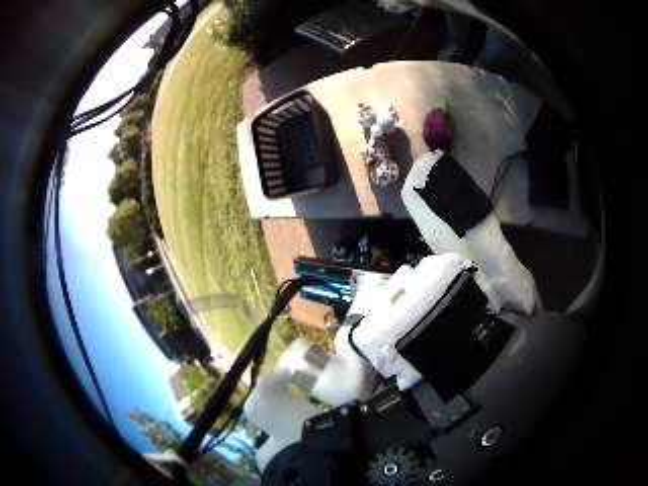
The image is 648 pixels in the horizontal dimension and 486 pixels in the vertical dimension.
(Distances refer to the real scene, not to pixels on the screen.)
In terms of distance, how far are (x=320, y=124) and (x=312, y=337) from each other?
7.989 ft

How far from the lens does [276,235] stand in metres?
1.649

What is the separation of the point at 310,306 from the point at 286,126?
5.900 feet

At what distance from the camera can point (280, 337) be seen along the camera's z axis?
257.0 centimetres

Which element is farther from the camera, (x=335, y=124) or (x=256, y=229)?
(x=256, y=229)

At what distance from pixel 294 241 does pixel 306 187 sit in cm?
96.1

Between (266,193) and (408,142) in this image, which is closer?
(408,142)

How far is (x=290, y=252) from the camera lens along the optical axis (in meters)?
1.624

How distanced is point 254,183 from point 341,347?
856mm

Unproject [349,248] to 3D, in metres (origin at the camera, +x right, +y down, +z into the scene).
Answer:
(0.094, 0.031, 0.539)

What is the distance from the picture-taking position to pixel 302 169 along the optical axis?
62.3cm

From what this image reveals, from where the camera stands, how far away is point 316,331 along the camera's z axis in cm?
193.4

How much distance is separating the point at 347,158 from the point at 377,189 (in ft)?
0.525

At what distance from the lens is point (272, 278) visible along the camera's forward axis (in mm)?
1947

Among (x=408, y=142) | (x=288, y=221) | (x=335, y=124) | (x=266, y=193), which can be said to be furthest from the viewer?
(x=288, y=221)

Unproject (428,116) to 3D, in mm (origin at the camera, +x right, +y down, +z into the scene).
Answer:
(306, -357, 306)

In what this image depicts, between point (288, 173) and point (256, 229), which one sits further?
point (256, 229)

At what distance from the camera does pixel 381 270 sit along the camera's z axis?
43.6cm

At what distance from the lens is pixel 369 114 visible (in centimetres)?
37.4

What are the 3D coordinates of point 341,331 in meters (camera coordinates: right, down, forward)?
(0.045, 0.221, 0.336)

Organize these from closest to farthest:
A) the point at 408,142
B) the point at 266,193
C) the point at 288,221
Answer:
the point at 408,142 → the point at 266,193 → the point at 288,221

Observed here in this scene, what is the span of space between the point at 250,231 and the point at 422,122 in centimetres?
193.9

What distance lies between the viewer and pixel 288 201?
72.6cm
